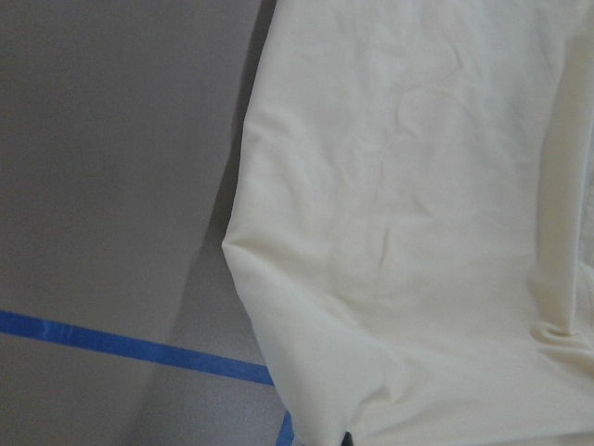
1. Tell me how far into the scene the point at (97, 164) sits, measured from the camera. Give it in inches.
7.9
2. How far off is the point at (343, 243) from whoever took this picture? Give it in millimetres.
229
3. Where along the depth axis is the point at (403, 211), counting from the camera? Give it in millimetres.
244
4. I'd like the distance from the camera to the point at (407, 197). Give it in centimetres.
24.6
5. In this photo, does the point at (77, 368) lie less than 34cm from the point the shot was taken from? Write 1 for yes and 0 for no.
1
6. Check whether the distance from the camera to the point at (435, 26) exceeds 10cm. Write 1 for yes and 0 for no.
1
